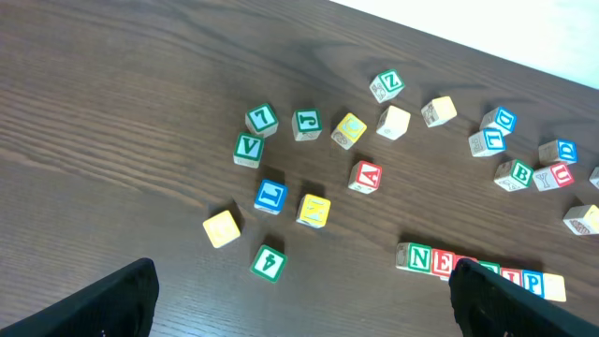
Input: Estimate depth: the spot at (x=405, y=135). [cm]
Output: 42.6
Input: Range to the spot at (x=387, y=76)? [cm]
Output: 41.1
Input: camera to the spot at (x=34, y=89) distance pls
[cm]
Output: 35.5
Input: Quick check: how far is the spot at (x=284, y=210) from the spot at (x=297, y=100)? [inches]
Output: 5.9
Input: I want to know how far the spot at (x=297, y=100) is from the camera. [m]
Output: 0.411
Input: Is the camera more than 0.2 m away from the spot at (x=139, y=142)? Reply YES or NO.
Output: YES
